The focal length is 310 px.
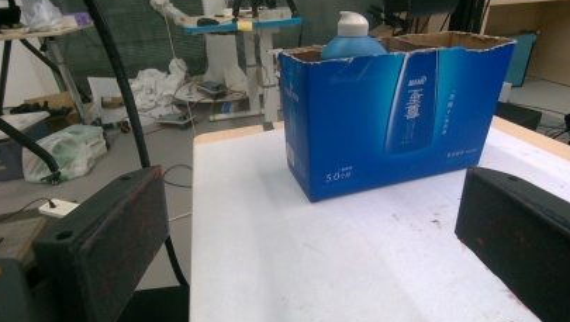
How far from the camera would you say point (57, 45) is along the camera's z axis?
2.597 metres

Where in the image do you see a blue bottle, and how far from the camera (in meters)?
(352, 40), 0.440 meters

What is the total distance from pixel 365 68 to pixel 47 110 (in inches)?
131.52

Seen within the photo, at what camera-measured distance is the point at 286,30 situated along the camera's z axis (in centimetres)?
329.4

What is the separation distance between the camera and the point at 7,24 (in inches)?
88.96

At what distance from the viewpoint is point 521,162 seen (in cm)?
54.7

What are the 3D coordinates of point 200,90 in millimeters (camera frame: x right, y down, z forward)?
(-910, -759, 3289)

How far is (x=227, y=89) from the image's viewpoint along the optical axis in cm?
328.5

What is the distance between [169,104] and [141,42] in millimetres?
693

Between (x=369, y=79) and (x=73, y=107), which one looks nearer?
(x=369, y=79)

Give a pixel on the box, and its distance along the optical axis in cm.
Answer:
(399, 123), 43.7 cm

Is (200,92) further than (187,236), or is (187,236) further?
(200,92)

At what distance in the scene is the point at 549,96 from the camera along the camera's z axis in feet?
10.058

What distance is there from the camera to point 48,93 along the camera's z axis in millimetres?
3109

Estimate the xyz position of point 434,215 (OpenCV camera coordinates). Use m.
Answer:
(0.200, 0.073, 0.410)

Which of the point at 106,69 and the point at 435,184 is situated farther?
the point at 106,69

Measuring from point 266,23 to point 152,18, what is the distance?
1.652m

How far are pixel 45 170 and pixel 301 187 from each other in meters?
2.590

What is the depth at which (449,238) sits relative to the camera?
1.222 feet
